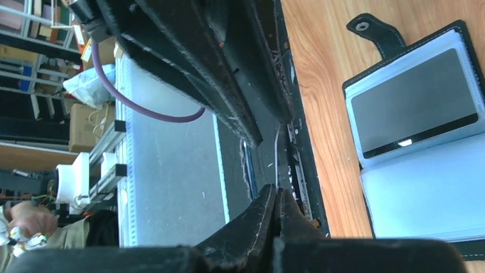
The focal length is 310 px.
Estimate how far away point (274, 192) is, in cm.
13.8
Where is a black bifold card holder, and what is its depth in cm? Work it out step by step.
Position in the image: (444, 194)
Edges: (382, 23), (464, 258)
Apparent size = sqrt((464 - 382)**2 + (258 - 23)**2) = 249 px
Actual size ~ 17.4 cm
Distance = focal length * actual size / apparent size = 310 * 17.4 / 249 = 21.7 cm
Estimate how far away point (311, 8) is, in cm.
31.6
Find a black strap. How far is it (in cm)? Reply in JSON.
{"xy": [364, 26], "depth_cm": 22.4}
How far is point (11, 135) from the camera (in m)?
3.215
